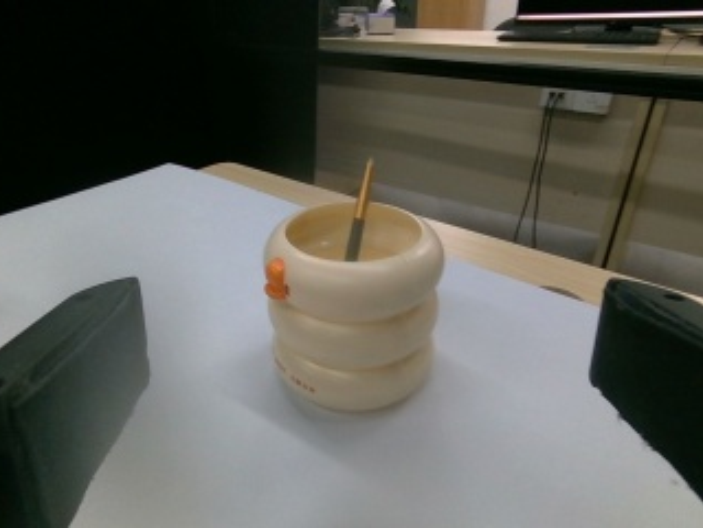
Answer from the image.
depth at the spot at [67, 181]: 1.095 m
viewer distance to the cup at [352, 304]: 0.238 m
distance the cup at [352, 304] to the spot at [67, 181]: 1.115 m
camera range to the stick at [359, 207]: 0.300 m
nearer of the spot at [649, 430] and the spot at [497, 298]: The spot at [649, 430]
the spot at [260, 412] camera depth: 0.281 m
